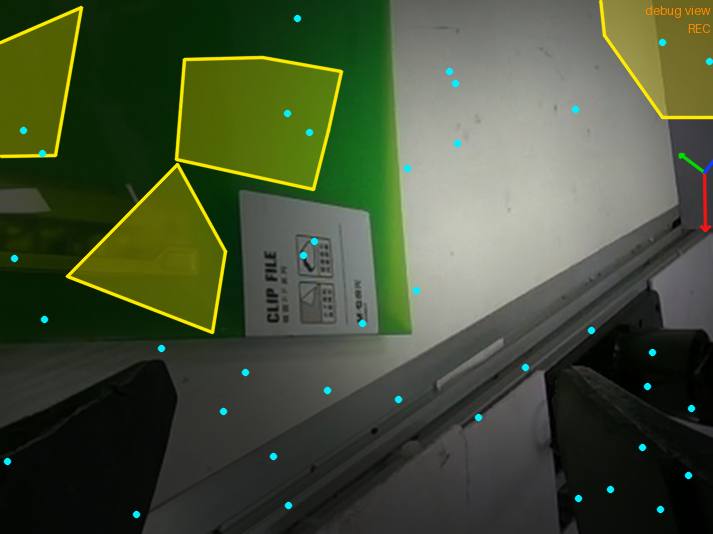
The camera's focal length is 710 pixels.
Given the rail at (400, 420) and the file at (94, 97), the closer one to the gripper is the file.
